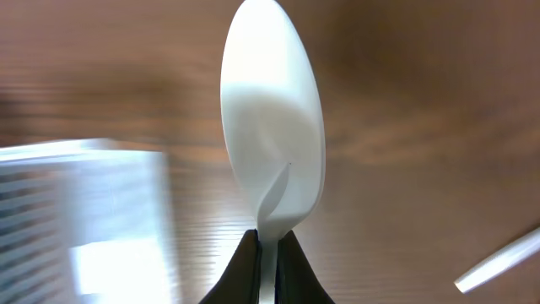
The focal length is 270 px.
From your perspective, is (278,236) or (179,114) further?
(179,114)

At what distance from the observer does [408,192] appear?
23.5 cm

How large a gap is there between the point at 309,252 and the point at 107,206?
19.4 centimetres

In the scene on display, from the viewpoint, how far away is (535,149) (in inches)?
8.82

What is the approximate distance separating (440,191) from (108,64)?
321mm

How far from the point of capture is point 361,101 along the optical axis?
236mm

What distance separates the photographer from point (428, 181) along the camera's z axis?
23.3 cm

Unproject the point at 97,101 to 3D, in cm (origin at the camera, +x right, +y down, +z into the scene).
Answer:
(-16.3, -4.7, 26.0)

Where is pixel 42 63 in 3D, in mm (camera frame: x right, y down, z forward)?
(-219, -85, 264)

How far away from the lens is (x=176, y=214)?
0.26 meters

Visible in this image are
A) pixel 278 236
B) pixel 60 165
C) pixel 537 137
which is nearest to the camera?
pixel 278 236

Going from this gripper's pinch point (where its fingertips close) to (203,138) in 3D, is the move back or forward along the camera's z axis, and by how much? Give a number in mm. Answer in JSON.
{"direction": "forward", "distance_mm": 156}

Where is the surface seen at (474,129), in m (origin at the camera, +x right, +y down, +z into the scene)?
(0.174, -0.018, 0.228)

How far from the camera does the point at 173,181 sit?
25.5cm

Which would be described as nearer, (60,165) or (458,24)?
(458,24)

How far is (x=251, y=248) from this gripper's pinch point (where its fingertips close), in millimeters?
22

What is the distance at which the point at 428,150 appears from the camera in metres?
0.23

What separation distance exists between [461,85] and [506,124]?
48 millimetres

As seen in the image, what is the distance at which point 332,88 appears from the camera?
0.24 meters

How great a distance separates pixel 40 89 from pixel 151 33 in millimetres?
125

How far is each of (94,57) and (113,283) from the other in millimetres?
217

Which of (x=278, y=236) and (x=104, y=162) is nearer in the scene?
(x=278, y=236)

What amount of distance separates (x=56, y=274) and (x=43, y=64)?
0.20 m

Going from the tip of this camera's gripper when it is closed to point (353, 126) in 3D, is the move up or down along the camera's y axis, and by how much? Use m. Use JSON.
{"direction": "up", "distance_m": 0.056}

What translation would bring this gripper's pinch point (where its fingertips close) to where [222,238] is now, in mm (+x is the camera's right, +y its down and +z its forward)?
(-41, 46, 157)

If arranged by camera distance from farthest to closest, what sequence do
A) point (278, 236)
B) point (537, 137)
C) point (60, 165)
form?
1. point (60, 165)
2. point (537, 137)
3. point (278, 236)

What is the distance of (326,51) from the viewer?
9.38 inches
